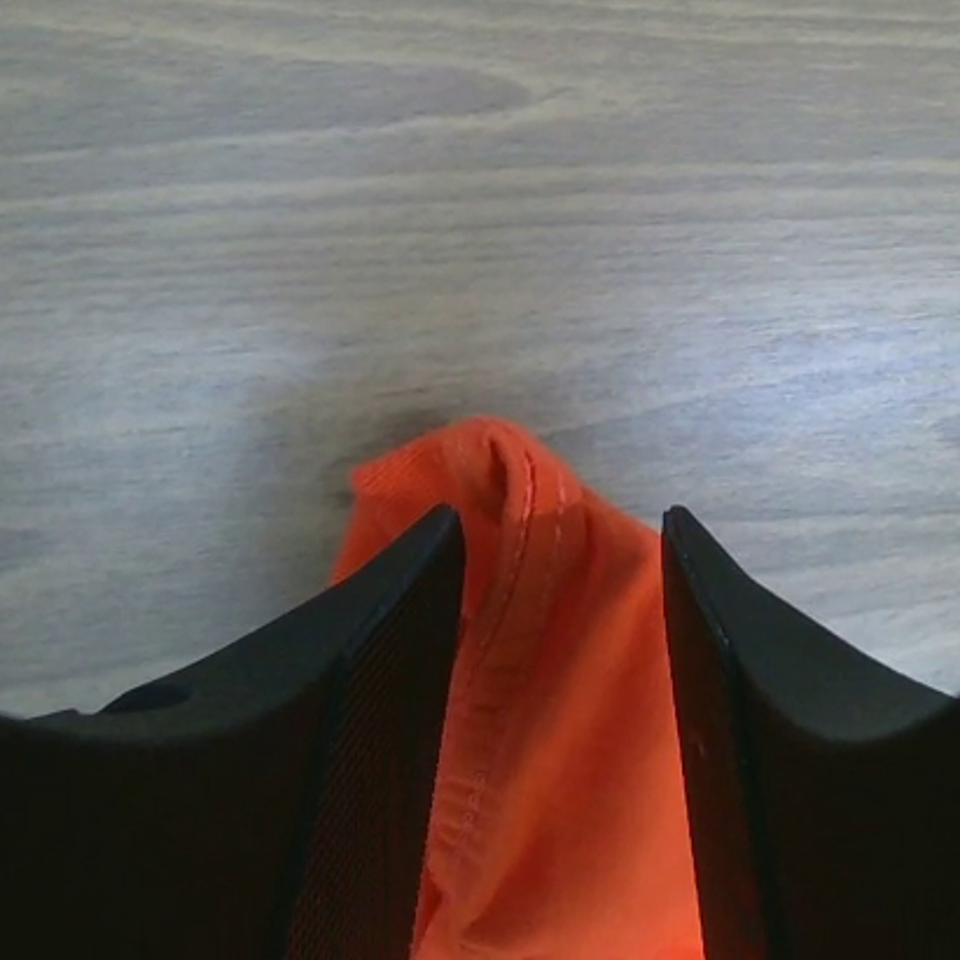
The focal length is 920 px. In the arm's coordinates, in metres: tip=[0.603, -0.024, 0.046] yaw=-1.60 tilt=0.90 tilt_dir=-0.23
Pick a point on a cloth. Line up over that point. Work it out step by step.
Cloth: at (559, 851)
Spot straight below the gripper: (559, 514)
Gap right in the picture ≈ 0.000 m
Gap up in the picture ≈ -0.055 m
Picture right, in the arm's axes = (cos(yaw), sin(yaw)) = (cos(-1.60), sin(-1.60)) = (-0.029, -1.000)
Picture up, in the arm's axes = (-sin(yaw), cos(yaw)) = (1.000, -0.029)
Move = gap right × picture right + gap up × picture up = 0.000 × (-0.029, -1.000) + (-0.055) × (1.000, -0.029) = (-0.055, 0.002) m
Target = tip + move = (0.603, -0.024) + (-0.055, 0.002) = (0.548, -0.022) m
Length of the move = √((-0.055)² + 0.002²) = 0.055 m
Already lined up (within 0.02 m)? 0.055 ≥ 0.02, so no
